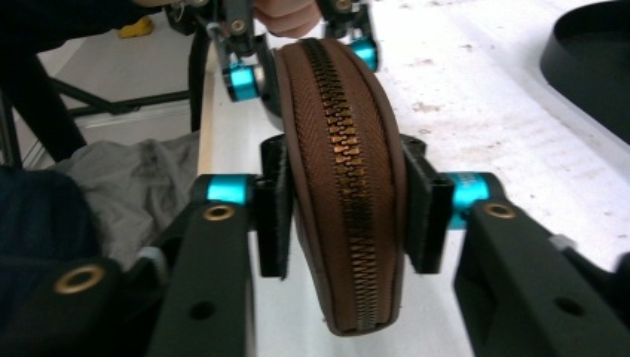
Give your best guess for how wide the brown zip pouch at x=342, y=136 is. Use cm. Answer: 2.9
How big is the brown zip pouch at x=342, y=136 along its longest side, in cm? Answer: 9.5
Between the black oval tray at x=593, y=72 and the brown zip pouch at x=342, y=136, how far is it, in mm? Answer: 246
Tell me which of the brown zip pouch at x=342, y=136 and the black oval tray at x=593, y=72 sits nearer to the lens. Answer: brown zip pouch
